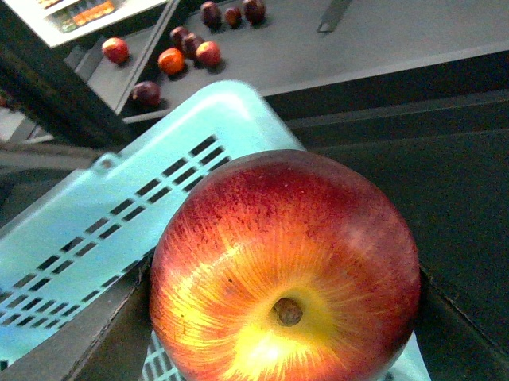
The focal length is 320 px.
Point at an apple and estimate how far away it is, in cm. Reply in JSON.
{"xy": [285, 275], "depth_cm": 6.7}
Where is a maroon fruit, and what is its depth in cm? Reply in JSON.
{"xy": [145, 93], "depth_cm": 98.3}
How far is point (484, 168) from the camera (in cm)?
52.3
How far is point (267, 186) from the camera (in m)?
0.07
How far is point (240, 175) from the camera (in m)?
0.07
